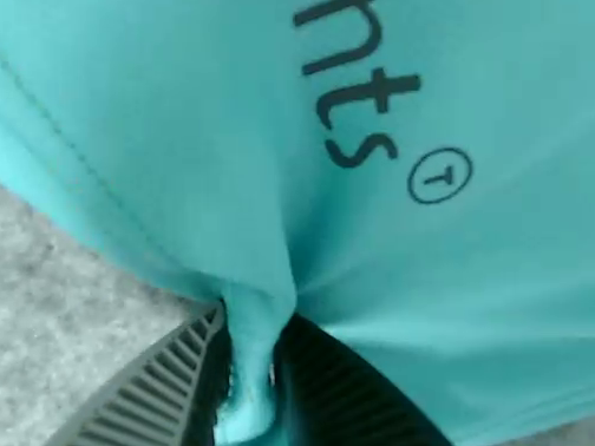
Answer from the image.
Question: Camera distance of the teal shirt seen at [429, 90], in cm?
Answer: It's roughly 9.8 centimetres from the lens.

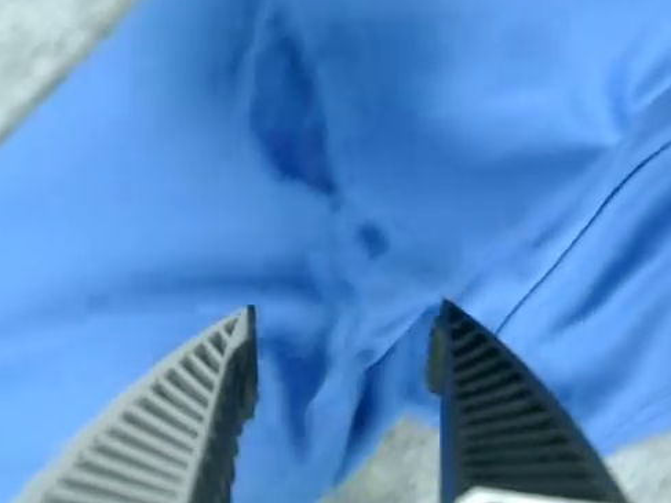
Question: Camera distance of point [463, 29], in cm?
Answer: It's roughly 16.9 centimetres from the lens.

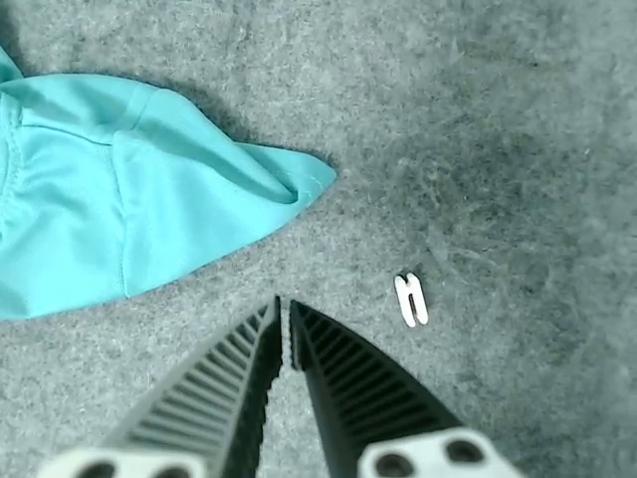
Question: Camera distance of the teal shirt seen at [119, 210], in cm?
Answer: It's roughly 18.2 centimetres from the lens.

